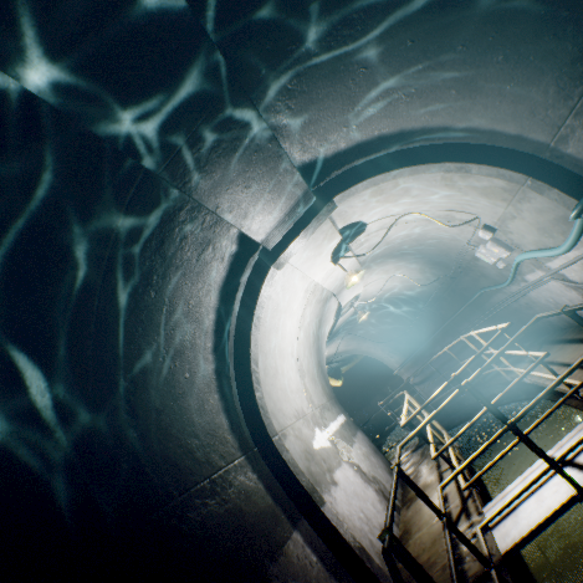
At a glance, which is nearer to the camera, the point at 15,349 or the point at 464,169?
the point at 15,349

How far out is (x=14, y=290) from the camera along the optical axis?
7.06 ft

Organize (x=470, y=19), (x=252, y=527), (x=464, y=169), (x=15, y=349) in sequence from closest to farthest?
(x=15, y=349)
(x=470, y=19)
(x=252, y=527)
(x=464, y=169)

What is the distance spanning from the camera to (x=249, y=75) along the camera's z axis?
2.81 meters

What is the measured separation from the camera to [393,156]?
4544mm

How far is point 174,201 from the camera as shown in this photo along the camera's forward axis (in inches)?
124

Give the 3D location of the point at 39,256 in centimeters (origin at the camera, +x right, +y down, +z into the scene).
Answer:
(-143, -19, 227)

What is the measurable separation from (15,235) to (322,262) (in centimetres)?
484

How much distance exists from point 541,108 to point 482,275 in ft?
20.0

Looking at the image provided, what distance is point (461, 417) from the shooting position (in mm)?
11775

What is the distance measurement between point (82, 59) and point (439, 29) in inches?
92.1

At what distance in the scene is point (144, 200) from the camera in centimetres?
288

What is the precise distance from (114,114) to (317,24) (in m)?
1.45

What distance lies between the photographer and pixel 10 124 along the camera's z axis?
1931mm

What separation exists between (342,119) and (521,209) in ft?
10.1

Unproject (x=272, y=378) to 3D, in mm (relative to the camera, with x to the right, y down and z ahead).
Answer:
(-280, 1338, 5958)

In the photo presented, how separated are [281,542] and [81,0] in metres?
4.16

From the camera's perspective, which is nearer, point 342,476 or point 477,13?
point 477,13

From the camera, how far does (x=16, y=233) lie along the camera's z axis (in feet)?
6.97

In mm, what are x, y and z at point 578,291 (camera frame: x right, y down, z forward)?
(4491, 24, 6246)

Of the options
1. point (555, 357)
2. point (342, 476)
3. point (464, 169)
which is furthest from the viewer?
point (555, 357)

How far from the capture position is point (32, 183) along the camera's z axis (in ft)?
6.99

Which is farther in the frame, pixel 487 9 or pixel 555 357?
pixel 555 357
